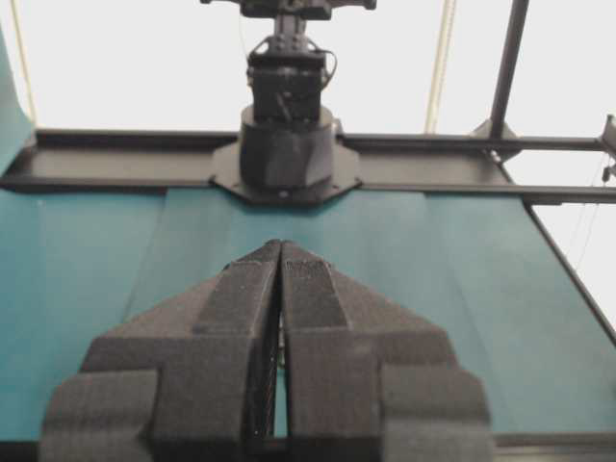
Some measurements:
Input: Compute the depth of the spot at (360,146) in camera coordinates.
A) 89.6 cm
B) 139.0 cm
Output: A) 89.6 cm
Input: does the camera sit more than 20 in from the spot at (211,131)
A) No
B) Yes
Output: B) Yes
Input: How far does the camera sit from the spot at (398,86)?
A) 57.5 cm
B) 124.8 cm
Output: B) 124.8 cm
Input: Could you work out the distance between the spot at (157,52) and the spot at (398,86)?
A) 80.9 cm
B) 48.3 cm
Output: B) 48.3 cm
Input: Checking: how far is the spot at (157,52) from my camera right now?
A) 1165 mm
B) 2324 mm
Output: A) 1165 mm
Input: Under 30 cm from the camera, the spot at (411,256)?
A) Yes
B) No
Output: B) No
